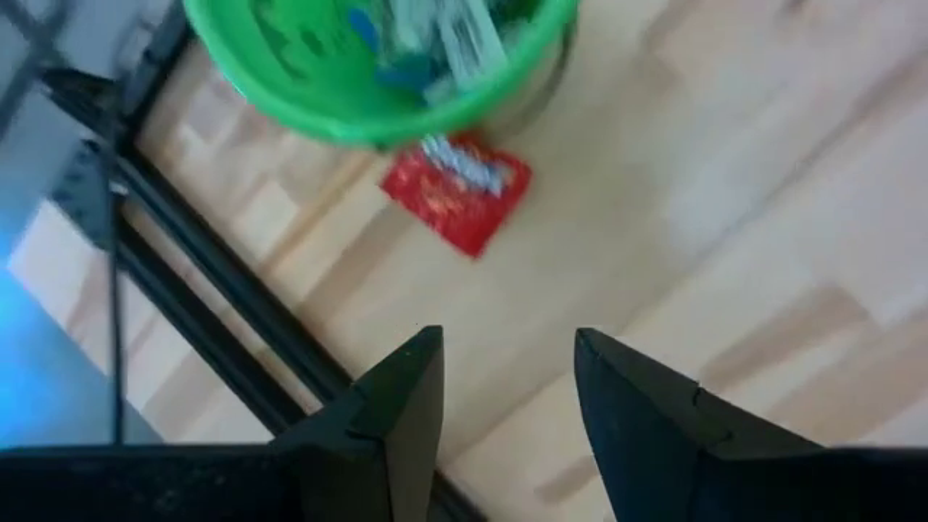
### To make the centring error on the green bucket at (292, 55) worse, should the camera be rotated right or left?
right

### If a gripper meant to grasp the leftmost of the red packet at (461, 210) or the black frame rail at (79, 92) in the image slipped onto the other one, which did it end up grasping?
the red packet

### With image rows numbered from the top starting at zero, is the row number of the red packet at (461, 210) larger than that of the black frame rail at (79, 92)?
yes

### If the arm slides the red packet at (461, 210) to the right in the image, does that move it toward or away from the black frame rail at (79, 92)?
away from

